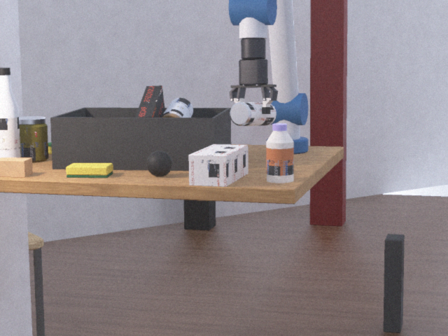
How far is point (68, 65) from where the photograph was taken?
204.02 inches

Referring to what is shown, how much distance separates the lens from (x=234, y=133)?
5.835 metres

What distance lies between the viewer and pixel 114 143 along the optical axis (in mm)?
2151

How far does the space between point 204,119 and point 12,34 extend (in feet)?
2.789

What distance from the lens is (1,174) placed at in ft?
6.818

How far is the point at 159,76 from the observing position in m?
5.500

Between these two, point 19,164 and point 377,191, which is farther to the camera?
point 377,191

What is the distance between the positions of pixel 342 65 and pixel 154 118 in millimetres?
3404

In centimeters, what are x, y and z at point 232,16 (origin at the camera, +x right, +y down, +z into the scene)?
(2.0, -33.9, 211.9)

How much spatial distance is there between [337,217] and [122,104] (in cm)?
141.2

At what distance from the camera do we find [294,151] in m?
2.382

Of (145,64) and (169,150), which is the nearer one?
(169,150)

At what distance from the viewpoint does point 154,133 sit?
2.134m

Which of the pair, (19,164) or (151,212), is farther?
(151,212)

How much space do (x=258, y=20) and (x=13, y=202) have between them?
3.343ft

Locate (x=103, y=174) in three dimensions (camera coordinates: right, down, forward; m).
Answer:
(-0.261, 0.014, 2.049)

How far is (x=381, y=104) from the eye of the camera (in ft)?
21.236
